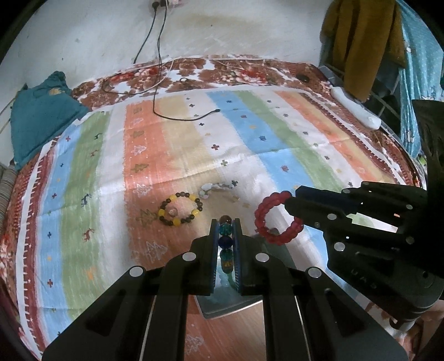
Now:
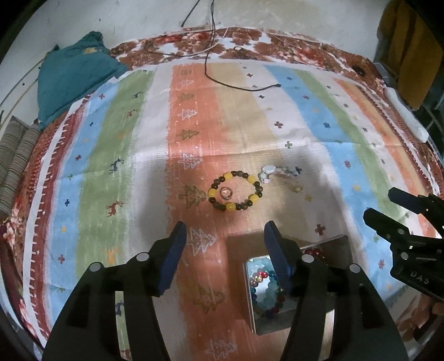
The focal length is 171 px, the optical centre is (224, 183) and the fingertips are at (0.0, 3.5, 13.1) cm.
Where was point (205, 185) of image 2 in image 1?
[156, 207]
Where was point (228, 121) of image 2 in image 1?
[172, 152]
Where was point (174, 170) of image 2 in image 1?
[130, 198]
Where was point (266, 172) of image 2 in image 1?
[204, 189]
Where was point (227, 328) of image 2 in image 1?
[190, 323]
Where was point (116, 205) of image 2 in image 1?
[89, 231]
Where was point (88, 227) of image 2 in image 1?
[70, 253]
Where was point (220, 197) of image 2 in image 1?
[168, 215]
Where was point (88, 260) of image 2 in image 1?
[72, 282]
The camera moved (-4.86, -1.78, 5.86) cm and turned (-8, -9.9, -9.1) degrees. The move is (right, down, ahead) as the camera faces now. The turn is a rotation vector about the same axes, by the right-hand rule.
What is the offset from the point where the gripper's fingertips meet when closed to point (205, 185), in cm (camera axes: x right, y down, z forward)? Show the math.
Match in image 1: (156, 207)
Lens distortion: too large to triangulate
Depth ≈ 26.3 cm
Right of the camera = (x - centre x) × depth / focal length = (205 - 224) × 26.3 / 171 = -2.9 cm
Down from the camera = (y - centre y) × depth / focal length = (185 - 183) × 26.3 / 171 = 0.3 cm
Offset = (right, down, depth) - fingertips = (-2.9, 0.3, 26.3) - (0.0, 3.5, 13.1) = (-2.9, -3.2, 13.2) cm
Would the fingertips close on that exact spot? no
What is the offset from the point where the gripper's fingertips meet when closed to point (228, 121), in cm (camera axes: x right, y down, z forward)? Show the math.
Match in image 1: (172, 152)
Lens distortion: too large to triangulate
Depth ≈ 33.6 cm
Right of the camera ≈ 0.7 cm
Down from the camera ≈ -12.6 cm
Offset = (right, down, depth) - fingertips = (0.7, -12.6, 33.6) - (0.0, 3.5, 13.1) = (0.7, -16.1, 20.5) cm
Would the fingertips close on that exact spot? no
